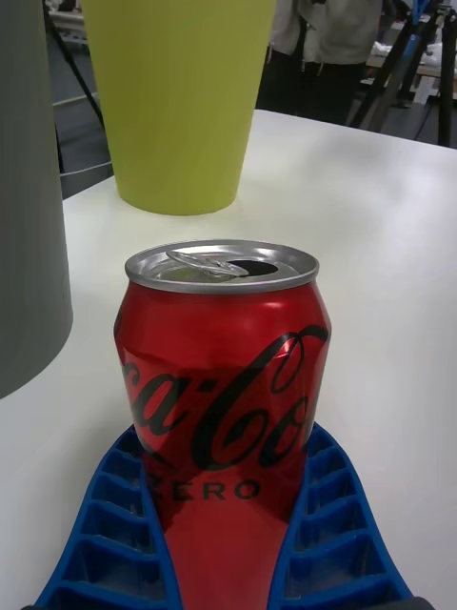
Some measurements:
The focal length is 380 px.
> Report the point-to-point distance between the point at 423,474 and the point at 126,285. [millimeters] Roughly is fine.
270 millimeters.
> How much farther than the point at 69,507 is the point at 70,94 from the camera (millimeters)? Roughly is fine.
3258 millimeters.
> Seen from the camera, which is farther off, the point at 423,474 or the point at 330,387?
The point at 330,387.
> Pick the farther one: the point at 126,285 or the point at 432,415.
The point at 126,285.
